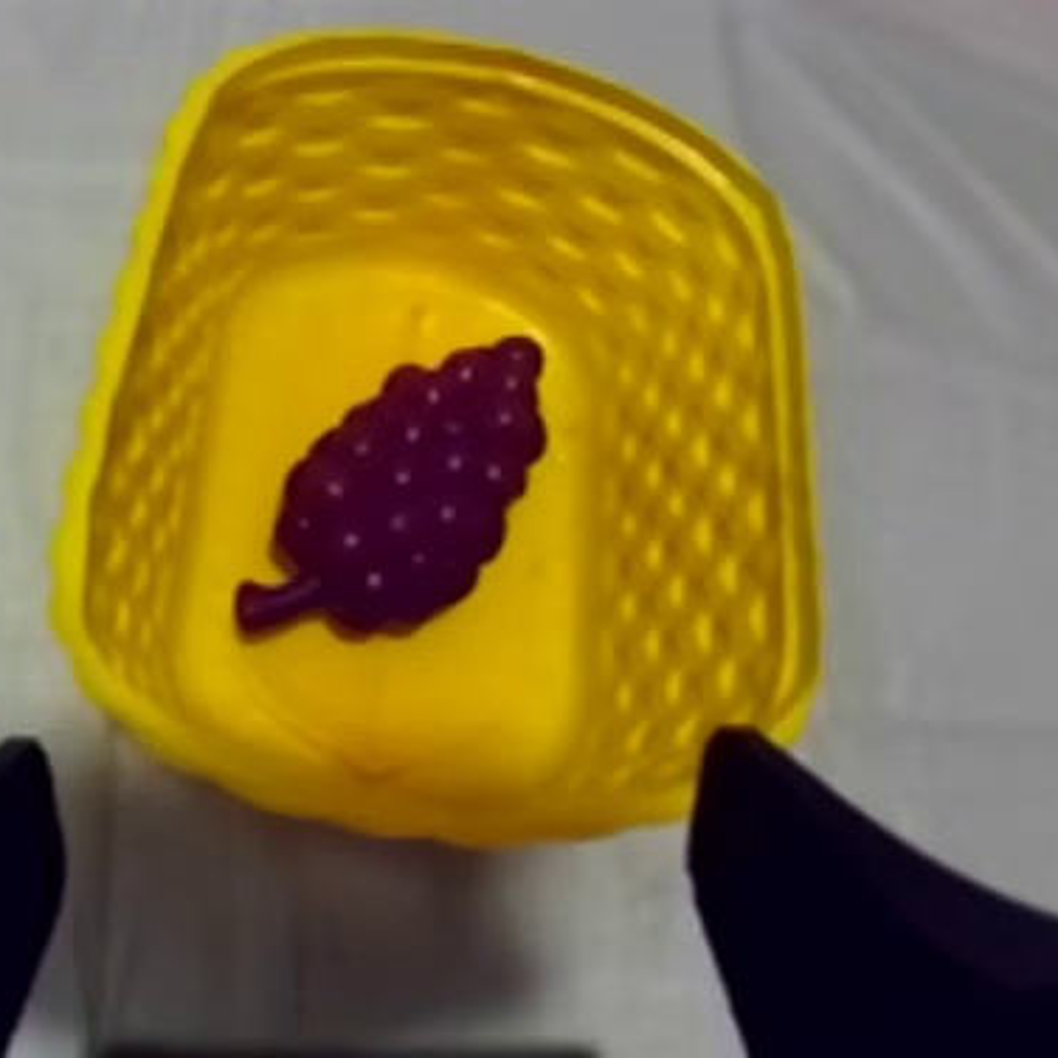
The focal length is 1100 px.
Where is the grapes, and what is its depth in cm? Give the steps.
Position in the image: (412, 485)
Edges: (340, 633), (465, 349)
Span in pixels = sqrt((465 - 340)^2 + (633 - 349)^2) = 310 px
True span ≈ 9.4 cm
Distance from the camera = focal length * true span / span in pixels = 1100 * 9.4 / 310 = 33.4 cm
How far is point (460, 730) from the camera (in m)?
0.34
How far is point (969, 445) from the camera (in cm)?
42.1
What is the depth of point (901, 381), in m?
0.42
